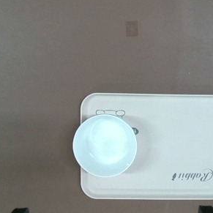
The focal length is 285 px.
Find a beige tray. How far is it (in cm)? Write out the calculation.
Pixel: (189, 138)
Edges: (155, 199), (155, 94)
Size in the image = 199 − 94 = 105 px
Real size ≈ 22.0 cm
Distance from the camera = focal length × real size ÷ size in the image = 285 × 22.0 ÷ 105 = 59.7 cm
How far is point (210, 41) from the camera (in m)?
0.57
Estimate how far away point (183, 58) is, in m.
0.57
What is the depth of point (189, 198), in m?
0.60
